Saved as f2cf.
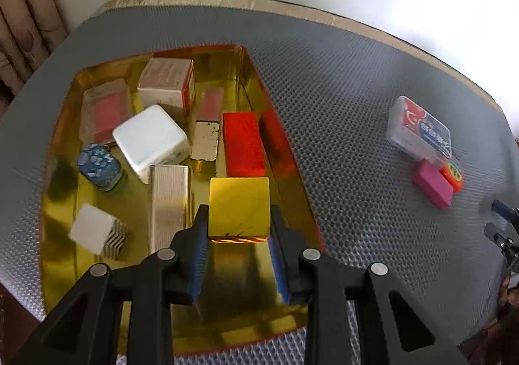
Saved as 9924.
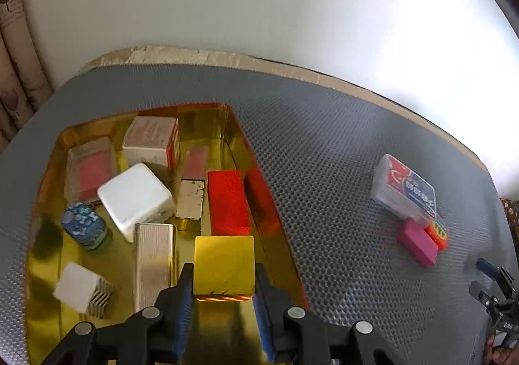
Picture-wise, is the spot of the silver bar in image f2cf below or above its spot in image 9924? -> above
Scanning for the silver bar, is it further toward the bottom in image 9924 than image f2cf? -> yes
